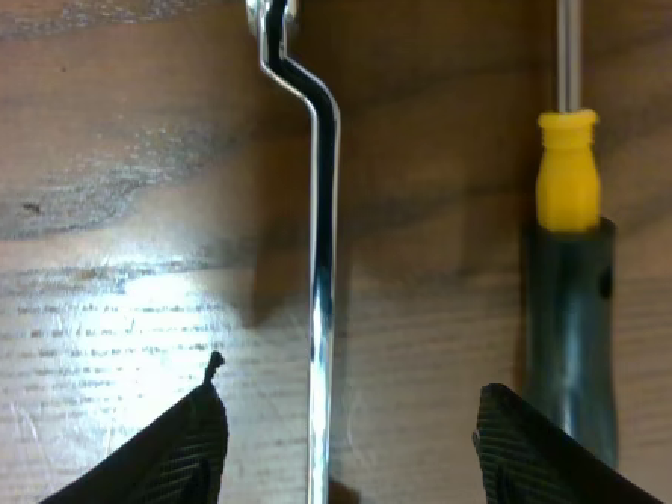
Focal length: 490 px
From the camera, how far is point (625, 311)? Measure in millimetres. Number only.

123

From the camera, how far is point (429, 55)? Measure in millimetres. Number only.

98

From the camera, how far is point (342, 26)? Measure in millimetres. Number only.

95

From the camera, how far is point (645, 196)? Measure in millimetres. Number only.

113

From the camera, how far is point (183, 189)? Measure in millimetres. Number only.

104

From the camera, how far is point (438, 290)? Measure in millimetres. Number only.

117

